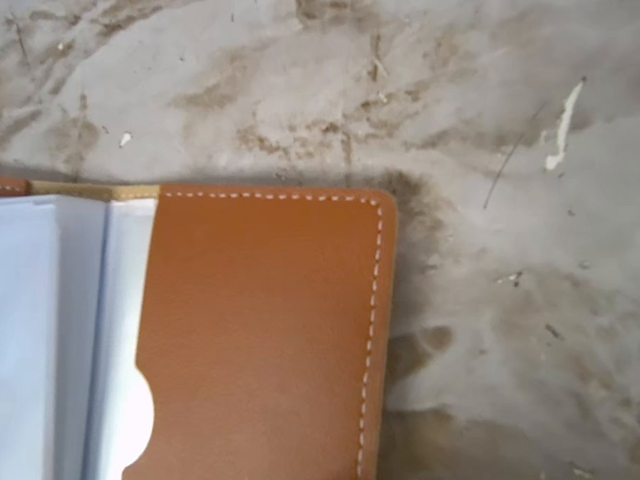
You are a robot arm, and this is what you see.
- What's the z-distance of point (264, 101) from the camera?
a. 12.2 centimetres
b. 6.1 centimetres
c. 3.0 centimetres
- a
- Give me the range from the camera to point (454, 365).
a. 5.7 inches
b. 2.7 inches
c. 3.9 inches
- c
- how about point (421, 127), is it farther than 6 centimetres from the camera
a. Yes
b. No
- a
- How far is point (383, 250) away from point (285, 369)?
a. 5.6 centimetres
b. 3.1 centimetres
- b
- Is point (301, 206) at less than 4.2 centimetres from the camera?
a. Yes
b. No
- b
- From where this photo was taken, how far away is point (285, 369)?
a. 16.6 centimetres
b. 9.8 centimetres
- b
